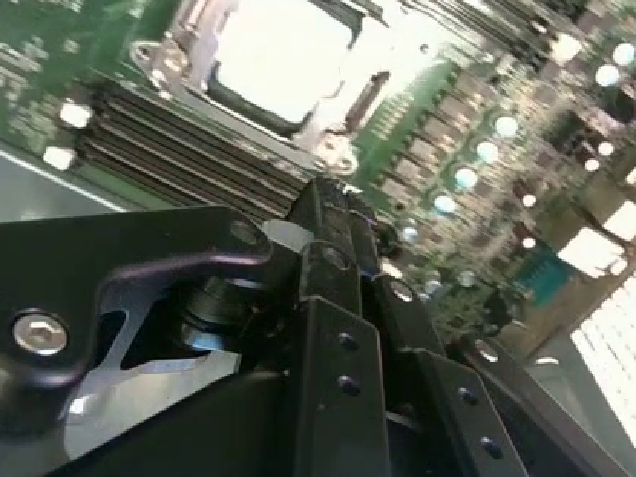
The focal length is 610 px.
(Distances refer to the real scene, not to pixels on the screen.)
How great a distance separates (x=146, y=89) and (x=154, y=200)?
4.9 cm

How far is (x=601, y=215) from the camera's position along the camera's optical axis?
254mm

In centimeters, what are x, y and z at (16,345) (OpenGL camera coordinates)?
(-3.3, -1.2, -6.5)

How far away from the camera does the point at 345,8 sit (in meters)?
0.225

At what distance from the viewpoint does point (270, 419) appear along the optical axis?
0.079m

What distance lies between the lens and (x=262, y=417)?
0.258 ft

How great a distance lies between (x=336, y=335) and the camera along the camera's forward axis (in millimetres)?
91

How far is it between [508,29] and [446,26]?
0.023 m

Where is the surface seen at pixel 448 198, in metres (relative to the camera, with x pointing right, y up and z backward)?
(0.056, 0.017, -0.265)

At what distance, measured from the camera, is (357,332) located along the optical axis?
9.6 centimetres

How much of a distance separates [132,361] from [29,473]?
36mm

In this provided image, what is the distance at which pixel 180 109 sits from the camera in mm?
246

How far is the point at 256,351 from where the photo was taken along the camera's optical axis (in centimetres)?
10.8

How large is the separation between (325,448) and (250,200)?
0.676 feet

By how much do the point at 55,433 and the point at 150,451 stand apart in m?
0.013

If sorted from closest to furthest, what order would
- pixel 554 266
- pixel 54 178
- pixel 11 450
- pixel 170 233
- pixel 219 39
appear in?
pixel 11 450
pixel 170 233
pixel 219 39
pixel 54 178
pixel 554 266

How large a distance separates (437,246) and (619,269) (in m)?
0.076

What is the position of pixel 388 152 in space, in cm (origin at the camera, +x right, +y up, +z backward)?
(3.0, 3.6, -26.0)

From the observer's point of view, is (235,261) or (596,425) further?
(596,425)

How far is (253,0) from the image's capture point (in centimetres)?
22.0

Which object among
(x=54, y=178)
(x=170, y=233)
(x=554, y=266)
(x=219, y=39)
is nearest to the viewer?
(x=170, y=233)
